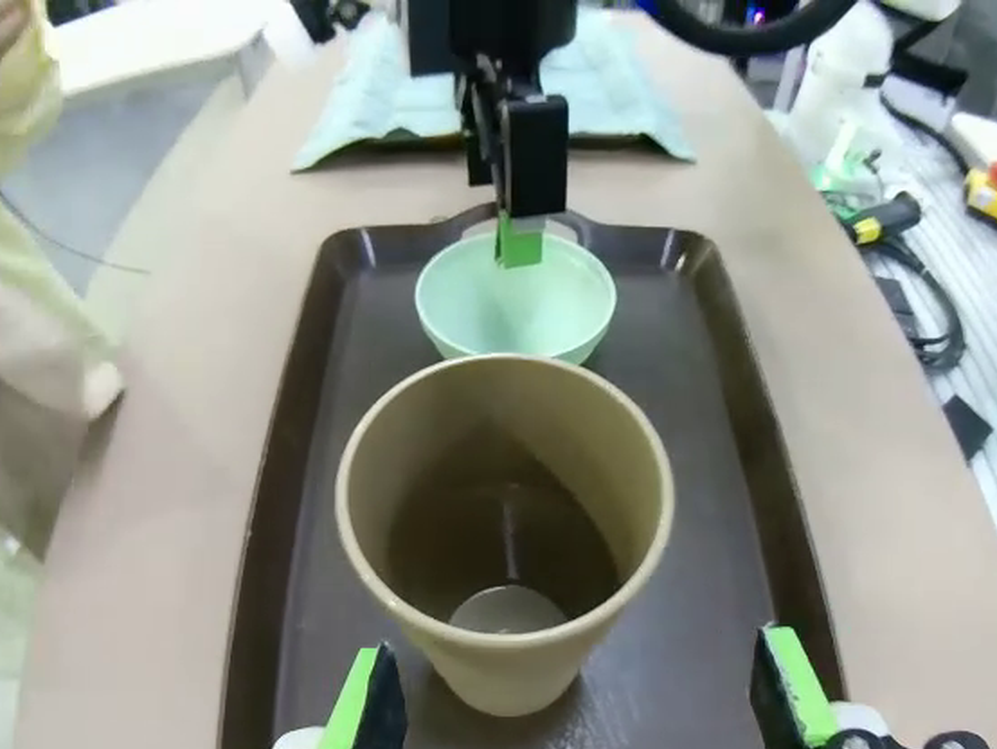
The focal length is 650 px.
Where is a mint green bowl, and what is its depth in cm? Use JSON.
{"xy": [551, 306], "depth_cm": 40.3}
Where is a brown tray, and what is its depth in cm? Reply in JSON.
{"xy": [654, 737], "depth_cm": 27.5}
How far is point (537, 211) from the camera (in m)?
0.29
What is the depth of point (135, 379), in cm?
38.5
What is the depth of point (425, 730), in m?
0.27
